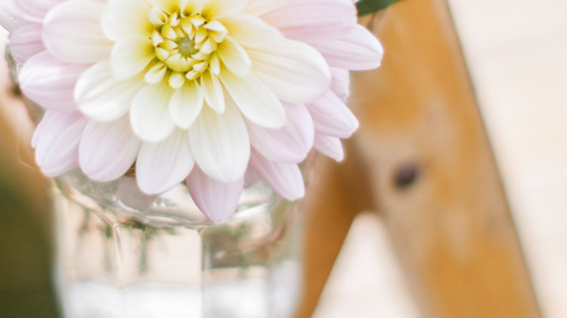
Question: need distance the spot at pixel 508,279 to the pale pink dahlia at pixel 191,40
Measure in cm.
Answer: Approx. 20.7 centimeters

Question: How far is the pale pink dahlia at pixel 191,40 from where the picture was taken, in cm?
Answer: Approx. 37.3 centimeters

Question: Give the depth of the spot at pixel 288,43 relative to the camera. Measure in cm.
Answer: Approx. 37.0 centimeters

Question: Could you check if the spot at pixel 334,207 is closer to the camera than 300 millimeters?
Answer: No

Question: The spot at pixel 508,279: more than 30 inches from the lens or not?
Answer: No

